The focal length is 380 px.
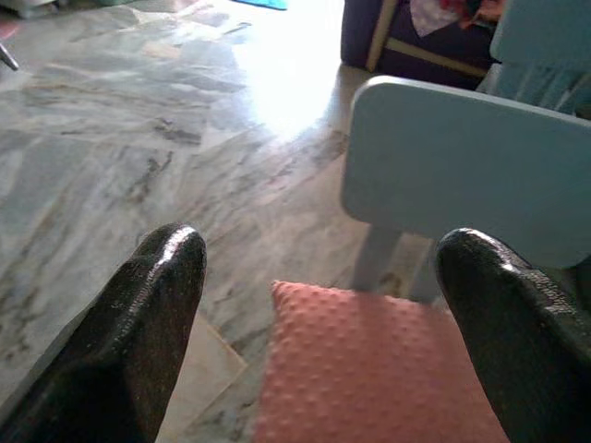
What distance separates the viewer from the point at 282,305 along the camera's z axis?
554 mm

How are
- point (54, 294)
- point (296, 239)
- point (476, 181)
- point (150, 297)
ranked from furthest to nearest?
1. point (296, 239)
2. point (54, 294)
3. point (476, 181)
4. point (150, 297)

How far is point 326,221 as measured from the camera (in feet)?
3.785

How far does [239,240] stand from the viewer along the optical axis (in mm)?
1060

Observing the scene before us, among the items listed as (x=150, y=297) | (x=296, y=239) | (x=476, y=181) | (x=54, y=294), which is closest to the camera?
(x=150, y=297)

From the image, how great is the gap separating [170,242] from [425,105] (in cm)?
38.7

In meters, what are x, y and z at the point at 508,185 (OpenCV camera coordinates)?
(0.249, -0.043, 0.449)

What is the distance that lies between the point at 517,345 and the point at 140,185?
120.0cm

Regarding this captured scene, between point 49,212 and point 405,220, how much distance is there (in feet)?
3.237

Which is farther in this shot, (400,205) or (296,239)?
(296,239)

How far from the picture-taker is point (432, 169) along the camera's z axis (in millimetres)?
450

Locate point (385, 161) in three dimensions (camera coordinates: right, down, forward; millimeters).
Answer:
(103, -73, 454)

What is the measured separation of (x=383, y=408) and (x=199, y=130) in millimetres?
1161

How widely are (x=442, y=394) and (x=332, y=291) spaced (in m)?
0.197

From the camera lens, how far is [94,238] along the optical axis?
999 millimetres

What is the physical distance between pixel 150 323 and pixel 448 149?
0.429 m

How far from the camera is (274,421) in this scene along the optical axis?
436 mm

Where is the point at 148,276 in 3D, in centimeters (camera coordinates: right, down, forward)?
(-3.0, 1.1, 7.4)

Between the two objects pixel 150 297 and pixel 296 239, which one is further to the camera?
pixel 296 239

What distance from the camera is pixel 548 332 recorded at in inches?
2.53

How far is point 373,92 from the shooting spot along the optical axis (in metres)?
0.417

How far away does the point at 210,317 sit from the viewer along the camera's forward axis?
89.7cm
